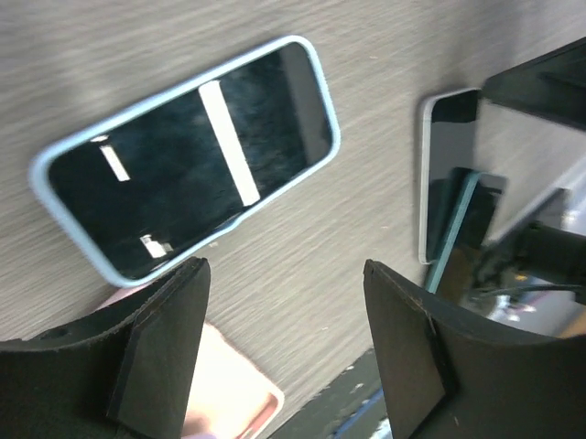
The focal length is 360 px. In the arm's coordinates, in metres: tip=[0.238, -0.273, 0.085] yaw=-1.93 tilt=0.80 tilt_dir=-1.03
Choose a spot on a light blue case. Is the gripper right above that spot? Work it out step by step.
Light blue case: at (48, 197)
Spot straight below the gripper: (228, 229)
Error right in the image ≈ -0.079 m
Error up in the image ≈ 0.028 m
Image right, in the arm's axes = (cos(yaw), sin(yaw)) = (cos(-1.93), sin(-1.93)) = (-0.352, -0.936)
Image up, in the arm's axes = (-sin(yaw), cos(yaw)) = (0.936, -0.352)
Move = error right × image right + error up × image up = -0.079 × (-0.352, -0.936) + 0.028 × (0.936, -0.352) = (0.054, 0.064) m
Target = tip + move = (0.238, -0.273) + (0.054, 0.064) = (0.292, -0.209) m
Distance to move = √(0.054² + 0.064²) = 0.084 m
Lined up (within 0.02 m)? 0.084 ≥ 0.02, so no
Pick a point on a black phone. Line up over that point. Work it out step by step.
Black phone: at (450, 113)
Spot straight below the gripper: (228, 229)
Error right in the image ≈ 0.191 m
Error up in the image ≈ 0.062 m
Image right, in the arm's axes = (cos(yaw), sin(yaw)) = (cos(-1.93), sin(-1.93)) = (-0.352, -0.936)
Image up, in the arm's axes = (-sin(yaw), cos(yaw)) = (0.936, -0.352)
Move = error right × image right + error up × image up = 0.191 × (-0.352, -0.936) + 0.062 × (0.936, -0.352) = (-0.009, -0.201) m
Target = tip + move = (0.238, -0.273) + (-0.009, -0.201) = (0.229, -0.474) m
Distance to move = √((-0.009)² + (-0.201)²) = 0.201 m
Lined up to begin with (within 0.02 m)? 0.201 ≥ 0.02, so no
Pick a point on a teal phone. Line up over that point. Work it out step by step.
Teal phone: at (482, 189)
Spot straight below the gripper: (228, 229)
Error right in the image ≈ 0.245 m
Error up in the image ≈ -0.004 m
Image right, in the arm's axes = (cos(yaw), sin(yaw)) = (cos(-1.93), sin(-1.93)) = (-0.352, -0.936)
Image up, in the arm's axes = (-sin(yaw), cos(yaw)) = (0.936, -0.352)
Move = error right × image right + error up × image up = 0.245 × (-0.352, -0.936) + (-0.004) × (0.936, -0.352) = (-0.090, -0.228) m
Target = tip + move = (0.238, -0.273) + (-0.090, -0.228) = (0.148, -0.501) m
Distance to move = √((-0.090)² + (-0.228)²) = 0.245 m
Lined up to begin with (within 0.02 m)? 0.245 ≥ 0.02, so no
